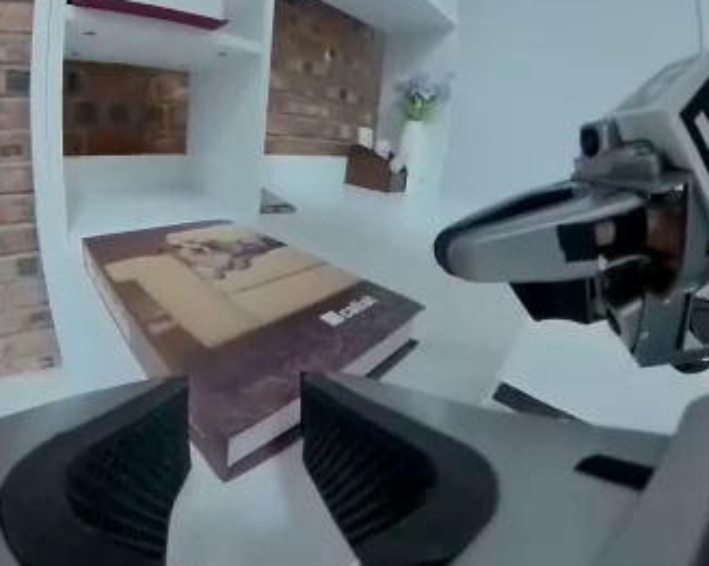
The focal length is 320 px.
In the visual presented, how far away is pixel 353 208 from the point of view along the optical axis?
64.9 centimetres

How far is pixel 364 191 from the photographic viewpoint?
89.0cm

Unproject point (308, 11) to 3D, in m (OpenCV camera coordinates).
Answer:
(-0.081, -0.734, 0.705)

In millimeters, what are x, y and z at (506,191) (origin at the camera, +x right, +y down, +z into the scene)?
(441, -244, 918)

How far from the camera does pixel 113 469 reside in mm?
64

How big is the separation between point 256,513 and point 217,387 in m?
0.05

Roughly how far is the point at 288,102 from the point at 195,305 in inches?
31.18

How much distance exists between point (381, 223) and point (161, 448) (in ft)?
1.68

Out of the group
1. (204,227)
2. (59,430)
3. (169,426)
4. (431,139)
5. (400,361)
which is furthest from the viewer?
(431,139)

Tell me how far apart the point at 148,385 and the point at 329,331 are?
0.10 m

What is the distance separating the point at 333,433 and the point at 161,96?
27.07 inches

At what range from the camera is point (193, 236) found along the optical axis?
10.46 inches

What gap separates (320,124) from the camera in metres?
0.91

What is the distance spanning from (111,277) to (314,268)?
0.15m

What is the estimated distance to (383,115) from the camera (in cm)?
104.0

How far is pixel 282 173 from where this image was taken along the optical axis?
2.533ft

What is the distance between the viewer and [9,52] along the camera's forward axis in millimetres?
245

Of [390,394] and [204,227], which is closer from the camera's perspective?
[390,394]

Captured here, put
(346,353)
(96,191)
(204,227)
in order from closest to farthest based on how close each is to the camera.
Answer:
(346,353) → (204,227) → (96,191)

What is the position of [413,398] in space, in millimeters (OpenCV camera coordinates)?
(19, 36, 106)

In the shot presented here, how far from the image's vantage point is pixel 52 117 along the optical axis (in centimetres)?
19.4

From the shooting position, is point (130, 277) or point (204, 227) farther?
point (204, 227)

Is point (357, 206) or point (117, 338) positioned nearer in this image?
point (117, 338)
